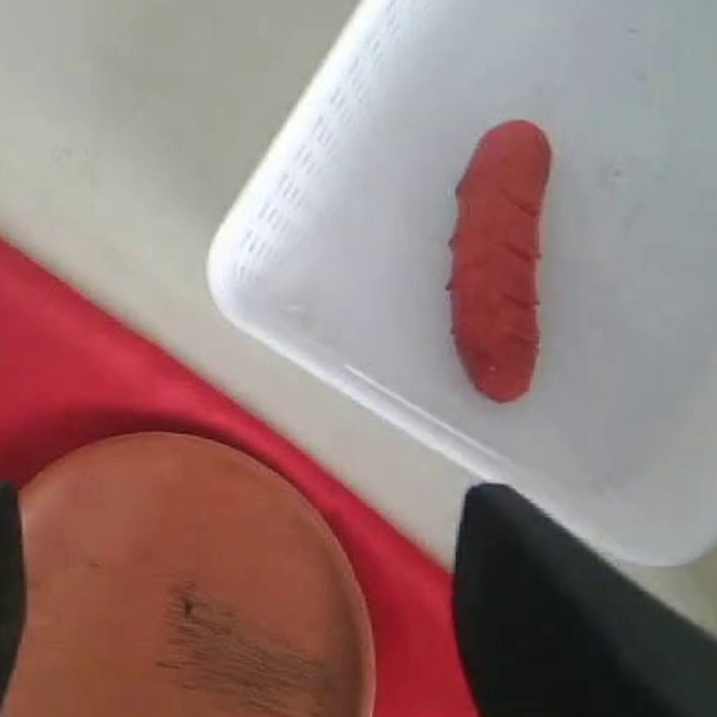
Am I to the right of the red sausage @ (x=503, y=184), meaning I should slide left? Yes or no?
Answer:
no
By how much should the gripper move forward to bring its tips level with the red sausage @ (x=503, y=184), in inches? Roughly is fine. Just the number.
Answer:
8
